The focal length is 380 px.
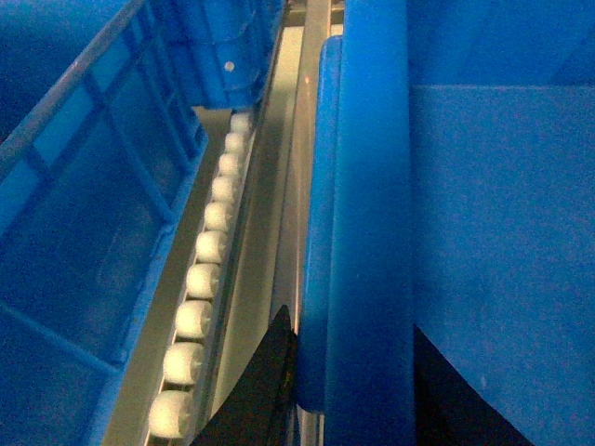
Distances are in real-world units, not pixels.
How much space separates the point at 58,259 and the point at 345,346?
0.666 ft

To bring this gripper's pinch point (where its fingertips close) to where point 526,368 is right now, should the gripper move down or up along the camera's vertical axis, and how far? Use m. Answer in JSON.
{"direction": "down", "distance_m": 0.056}

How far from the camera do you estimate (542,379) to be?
0.208m

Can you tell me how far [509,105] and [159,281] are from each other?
0.308m

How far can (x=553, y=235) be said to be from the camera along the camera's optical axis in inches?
9.24

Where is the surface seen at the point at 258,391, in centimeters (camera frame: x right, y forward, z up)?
(-0.9, 7.1, -3.1)

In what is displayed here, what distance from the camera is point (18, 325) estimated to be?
0.182 m

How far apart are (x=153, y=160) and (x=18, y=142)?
0.136 m

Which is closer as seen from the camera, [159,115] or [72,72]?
[72,72]

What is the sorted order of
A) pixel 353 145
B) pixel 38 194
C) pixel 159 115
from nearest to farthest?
pixel 353 145 → pixel 38 194 → pixel 159 115

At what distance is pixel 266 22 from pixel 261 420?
49.5cm

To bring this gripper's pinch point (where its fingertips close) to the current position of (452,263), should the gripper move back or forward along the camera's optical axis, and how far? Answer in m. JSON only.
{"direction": "forward", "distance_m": 0.134}

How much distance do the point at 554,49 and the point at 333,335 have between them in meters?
0.286

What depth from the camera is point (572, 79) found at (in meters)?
0.270

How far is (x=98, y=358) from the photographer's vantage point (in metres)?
0.244

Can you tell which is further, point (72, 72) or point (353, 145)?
point (72, 72)

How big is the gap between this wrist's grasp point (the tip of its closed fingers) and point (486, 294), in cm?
16.2

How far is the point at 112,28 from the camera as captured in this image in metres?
0.244

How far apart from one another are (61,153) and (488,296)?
0.847ft

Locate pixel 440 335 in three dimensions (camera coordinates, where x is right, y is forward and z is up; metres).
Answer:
(0.079, 0.221, -0.062)

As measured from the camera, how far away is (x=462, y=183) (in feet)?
0.821

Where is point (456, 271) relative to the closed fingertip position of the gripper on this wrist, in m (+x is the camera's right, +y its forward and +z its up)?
(0.084, 0.132, -0.003)

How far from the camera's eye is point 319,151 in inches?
3.32

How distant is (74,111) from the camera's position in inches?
8.35

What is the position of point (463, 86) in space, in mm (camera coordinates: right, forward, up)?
(118, 281, 109)

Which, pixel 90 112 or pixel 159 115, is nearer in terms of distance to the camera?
pixel 90 112

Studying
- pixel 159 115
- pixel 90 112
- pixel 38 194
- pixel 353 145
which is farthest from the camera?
pixel 159 115
